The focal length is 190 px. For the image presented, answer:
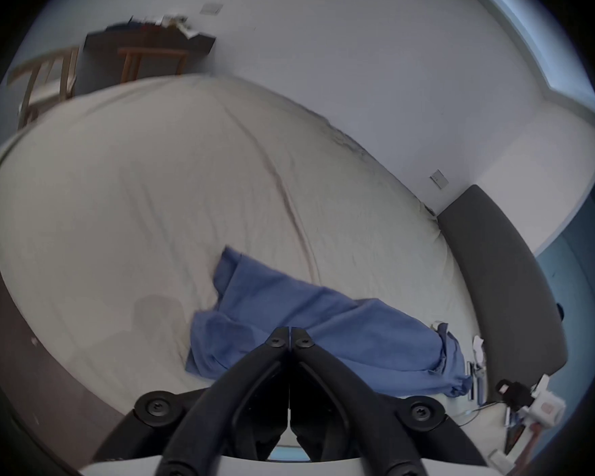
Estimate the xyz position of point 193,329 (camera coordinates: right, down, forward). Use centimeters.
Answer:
(-10.0, 8.7, 15.4)

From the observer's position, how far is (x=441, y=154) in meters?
1.107

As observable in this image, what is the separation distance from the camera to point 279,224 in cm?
31.1

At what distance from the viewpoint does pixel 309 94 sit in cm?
106.6

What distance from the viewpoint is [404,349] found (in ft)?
0.826

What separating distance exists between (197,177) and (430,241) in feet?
3.320

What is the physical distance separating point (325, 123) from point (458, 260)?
1287 millimetres

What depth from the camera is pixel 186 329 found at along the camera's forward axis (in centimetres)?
15.4

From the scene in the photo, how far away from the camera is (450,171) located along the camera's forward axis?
1167 millimetres

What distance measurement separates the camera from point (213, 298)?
0.618 feet

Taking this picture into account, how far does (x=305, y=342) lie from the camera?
0.085m

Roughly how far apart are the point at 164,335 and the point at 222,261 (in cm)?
10.8

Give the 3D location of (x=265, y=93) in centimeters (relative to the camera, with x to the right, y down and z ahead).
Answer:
(-18.2, -84.9, 92.0)

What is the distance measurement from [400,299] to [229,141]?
52.7cm

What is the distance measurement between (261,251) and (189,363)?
0.551 feet

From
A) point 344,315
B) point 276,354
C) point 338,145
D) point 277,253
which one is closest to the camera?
point 276,354

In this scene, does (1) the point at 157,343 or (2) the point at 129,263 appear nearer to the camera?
(1) the point at 157,343

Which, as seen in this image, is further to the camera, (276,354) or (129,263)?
(129,263)

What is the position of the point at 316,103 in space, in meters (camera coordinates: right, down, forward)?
(0.130, -0.912, 1.100)

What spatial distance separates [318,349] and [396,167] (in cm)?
153.4

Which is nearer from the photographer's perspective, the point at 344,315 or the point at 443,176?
the point at 344,315

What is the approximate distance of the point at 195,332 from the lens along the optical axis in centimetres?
15.2

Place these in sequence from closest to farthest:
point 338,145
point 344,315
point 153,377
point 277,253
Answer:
point 153,377 < point 344,315 < point 277,253 < point 338,145
